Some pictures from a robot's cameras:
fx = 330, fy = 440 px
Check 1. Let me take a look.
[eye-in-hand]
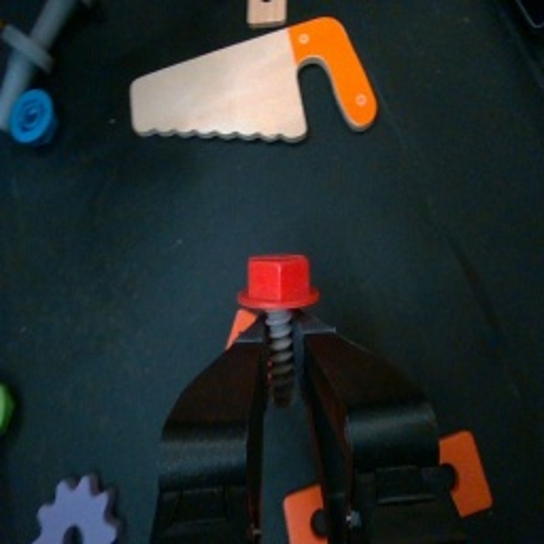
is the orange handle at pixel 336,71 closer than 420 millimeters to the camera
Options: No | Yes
Yes
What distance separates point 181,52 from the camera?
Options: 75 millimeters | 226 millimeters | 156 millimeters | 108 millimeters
226 millimeters
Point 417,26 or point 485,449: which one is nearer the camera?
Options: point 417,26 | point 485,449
point 485,449
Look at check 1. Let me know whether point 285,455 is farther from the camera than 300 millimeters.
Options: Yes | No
No
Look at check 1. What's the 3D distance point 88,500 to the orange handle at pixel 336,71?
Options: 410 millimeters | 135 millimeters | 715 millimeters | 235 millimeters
235 millimeters
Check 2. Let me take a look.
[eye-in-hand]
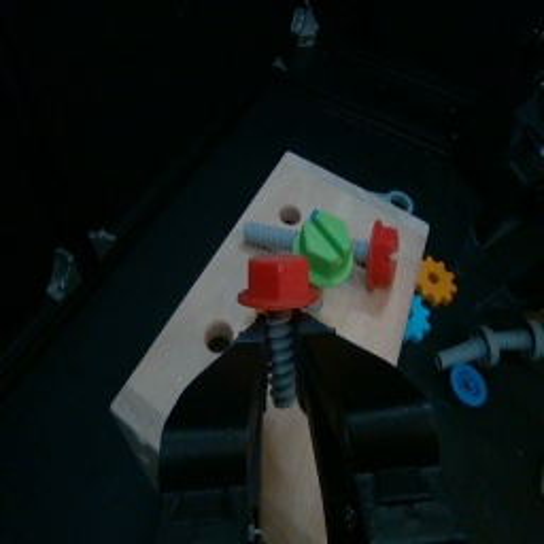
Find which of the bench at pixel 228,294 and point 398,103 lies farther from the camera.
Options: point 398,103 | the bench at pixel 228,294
point 398,103
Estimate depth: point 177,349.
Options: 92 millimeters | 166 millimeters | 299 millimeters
166 millimeters
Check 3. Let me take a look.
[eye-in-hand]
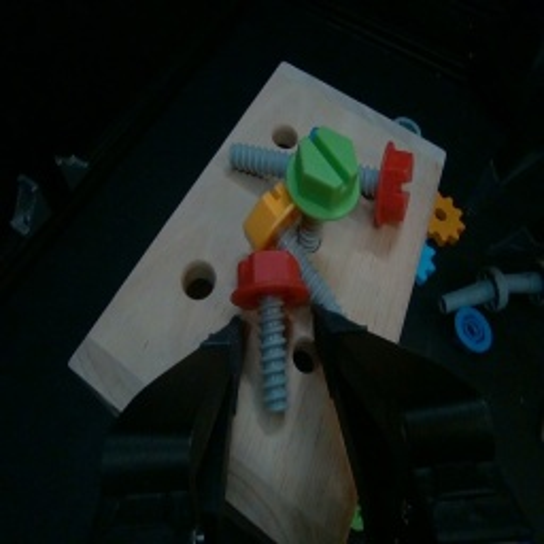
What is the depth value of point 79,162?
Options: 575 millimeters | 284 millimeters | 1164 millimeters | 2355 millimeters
284 millimeters
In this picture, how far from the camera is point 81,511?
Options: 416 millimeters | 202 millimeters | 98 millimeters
202 millimeters
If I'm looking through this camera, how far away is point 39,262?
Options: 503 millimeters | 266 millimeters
266 millimeters
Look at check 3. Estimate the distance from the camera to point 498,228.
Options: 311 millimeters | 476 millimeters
311 millimeters
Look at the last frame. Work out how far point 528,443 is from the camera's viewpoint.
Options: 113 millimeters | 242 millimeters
242 millimeters
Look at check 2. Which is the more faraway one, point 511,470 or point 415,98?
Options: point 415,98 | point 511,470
point 415,98
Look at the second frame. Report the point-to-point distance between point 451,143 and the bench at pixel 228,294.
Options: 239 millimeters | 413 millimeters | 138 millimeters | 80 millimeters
413 millimeters
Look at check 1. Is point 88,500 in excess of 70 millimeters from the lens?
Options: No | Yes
Yes
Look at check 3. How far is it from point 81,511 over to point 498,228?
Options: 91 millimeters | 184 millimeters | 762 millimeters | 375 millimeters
375 millimeters
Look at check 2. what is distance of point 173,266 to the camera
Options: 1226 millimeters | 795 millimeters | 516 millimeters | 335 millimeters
335 millimeters
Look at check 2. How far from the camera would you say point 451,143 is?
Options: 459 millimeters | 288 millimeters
459 millimeters
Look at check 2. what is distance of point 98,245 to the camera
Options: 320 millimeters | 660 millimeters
320 millimeters
